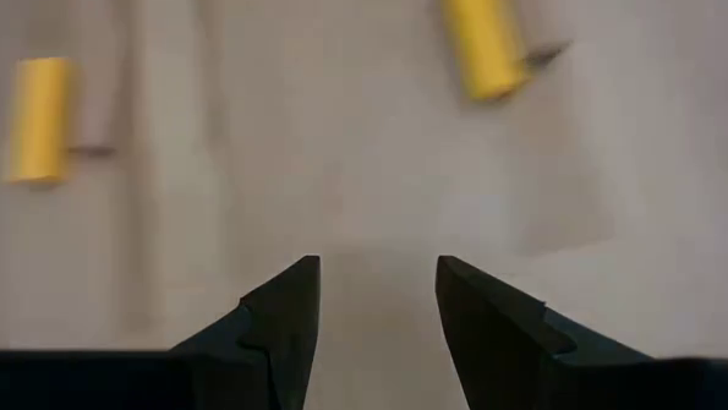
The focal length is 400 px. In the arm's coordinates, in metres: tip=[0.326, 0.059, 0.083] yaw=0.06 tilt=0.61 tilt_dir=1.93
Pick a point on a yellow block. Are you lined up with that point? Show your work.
Yellow block: pixel (39, 132)
Spot straight below the gripper: (403, 279)
Offset right in the image ≈ -0.201 m
Offset up in the image ≈ 0.082 m
Image right, in the arm's axes = (cos(yaw), sin(yaw)) = (cos(0.06), sin(0.06)) = (0.998, 0.060)
Image up, in the arm's axes = (-sin(yaw), cos(yaw)) = (-0.060, 0.998)
Move = offset right * image right + offset up * image up = -0.201 * (0.998, 0.060) + 0.082 * (-0.060, 0.998) = (-0.206, 0.070) m
Target = tip + move = (0.326, 0.059) + (-0.206, 0.070) = (0.120, 0.129) m
Length of the move = sqrt((-0.206)^2 + 0.070^2) = 0.218 m
Lined up (within 0.02 m)? 0.218 >= 0.02, so no
